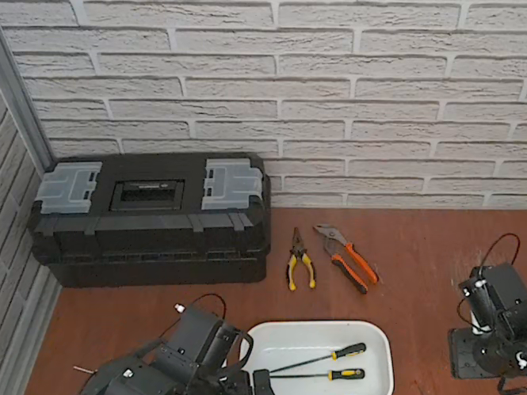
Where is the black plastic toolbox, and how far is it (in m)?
(203, 216), 0.979 m
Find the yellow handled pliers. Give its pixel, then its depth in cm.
(297, 252), 114.4 cm
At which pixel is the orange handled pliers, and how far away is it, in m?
(337, 247), 1.160 m
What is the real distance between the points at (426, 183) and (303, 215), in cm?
27.4
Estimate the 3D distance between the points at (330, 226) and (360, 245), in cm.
7.7
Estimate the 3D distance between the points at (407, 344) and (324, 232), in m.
0.301
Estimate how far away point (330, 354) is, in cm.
100.0
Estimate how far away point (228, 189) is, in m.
1.017
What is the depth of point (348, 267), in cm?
111.8
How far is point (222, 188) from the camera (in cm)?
101.4
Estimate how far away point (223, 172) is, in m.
1.039
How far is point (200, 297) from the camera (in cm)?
62.7
